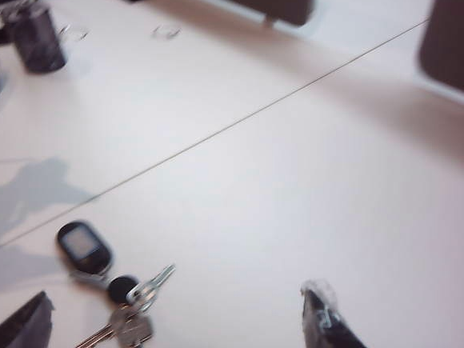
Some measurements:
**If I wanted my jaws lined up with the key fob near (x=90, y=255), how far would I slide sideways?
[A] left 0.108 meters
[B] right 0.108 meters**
[A] left 0.108 meters

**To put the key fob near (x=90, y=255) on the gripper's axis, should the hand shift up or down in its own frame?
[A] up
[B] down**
[B] down

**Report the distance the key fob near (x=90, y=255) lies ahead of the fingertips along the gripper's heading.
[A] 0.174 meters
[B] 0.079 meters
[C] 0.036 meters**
[A] 0.174 meters

